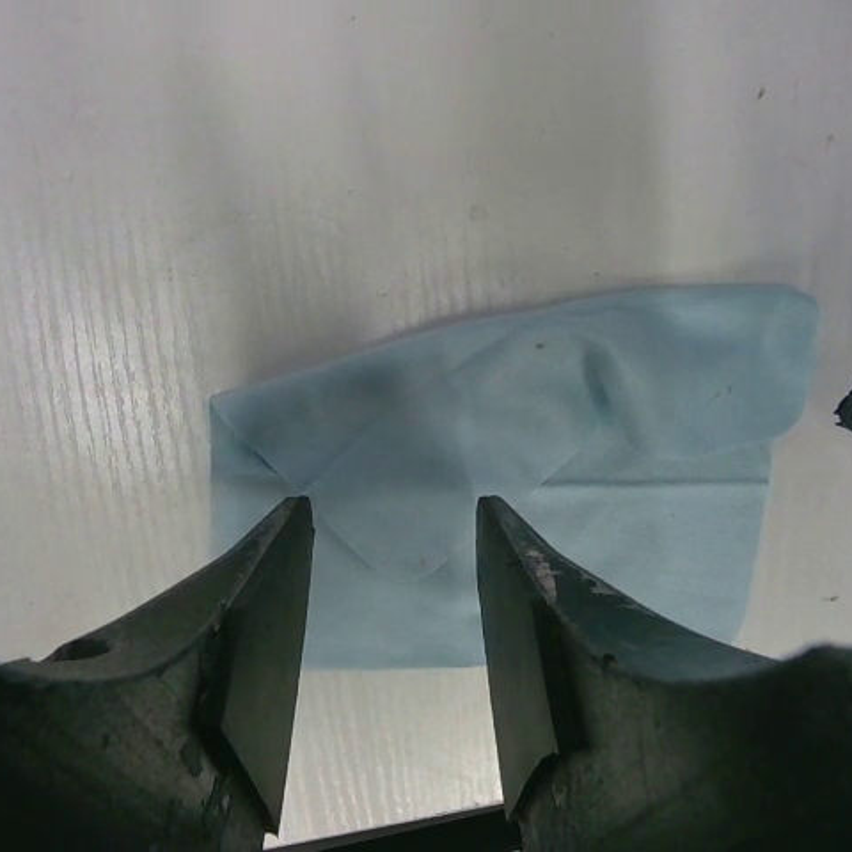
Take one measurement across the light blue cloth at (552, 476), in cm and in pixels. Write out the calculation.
Real size ≈ 13.5 cm
Edge pixels: (215, 509), (770, 456)
Size in the image = sqrt((770 - 215)^2 + (509 - 456)^2) = 558 px
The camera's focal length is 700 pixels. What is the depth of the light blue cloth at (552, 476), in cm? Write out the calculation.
Depth = focal length * real size / size in the image = 700 * 13.5 / 558 = 16.9 cm
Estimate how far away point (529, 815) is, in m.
0.090
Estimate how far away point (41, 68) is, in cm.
13.0
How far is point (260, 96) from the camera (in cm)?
13.7
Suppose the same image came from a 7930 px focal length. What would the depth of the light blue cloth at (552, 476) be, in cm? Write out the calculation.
Depth = focal length * real size / size in the image = 7930 * 13.5 / 558 = 191.9 cm
